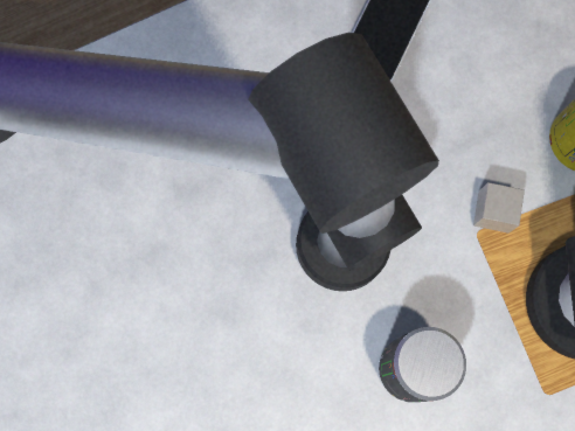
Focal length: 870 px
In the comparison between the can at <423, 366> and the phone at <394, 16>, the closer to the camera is the can.
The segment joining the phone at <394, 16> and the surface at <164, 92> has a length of 59.0 cm.
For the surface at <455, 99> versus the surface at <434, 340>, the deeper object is the surface at <455, 99>.
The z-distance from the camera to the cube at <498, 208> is 97.9 cm.
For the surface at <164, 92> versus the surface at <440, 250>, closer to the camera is the surface at <164, 92>.
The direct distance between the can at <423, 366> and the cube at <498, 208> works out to 21.8 cm.
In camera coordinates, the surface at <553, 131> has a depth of 102.9 cm.
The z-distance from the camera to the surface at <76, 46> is 174.1 cm.
